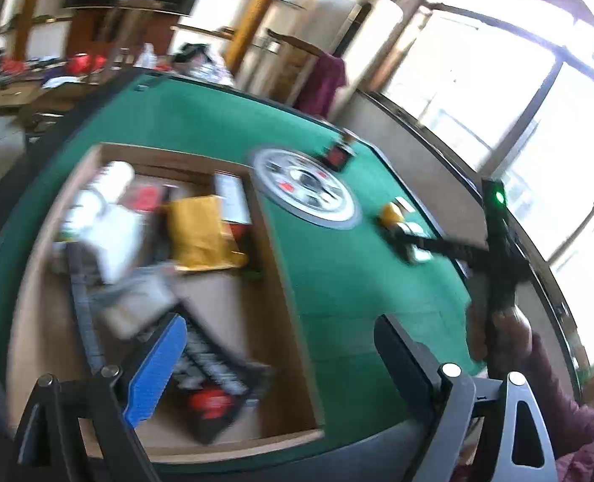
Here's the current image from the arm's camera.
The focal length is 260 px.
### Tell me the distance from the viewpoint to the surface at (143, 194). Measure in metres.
The surface at (143, 194) sits about 0.237m away.

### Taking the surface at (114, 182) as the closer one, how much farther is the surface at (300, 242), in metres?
Looks like 0.128m.

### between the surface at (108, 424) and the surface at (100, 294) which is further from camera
Probably the surface at (100, 294).

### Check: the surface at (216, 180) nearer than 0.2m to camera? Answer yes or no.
No

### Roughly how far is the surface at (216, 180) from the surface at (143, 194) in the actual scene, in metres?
~0.086m

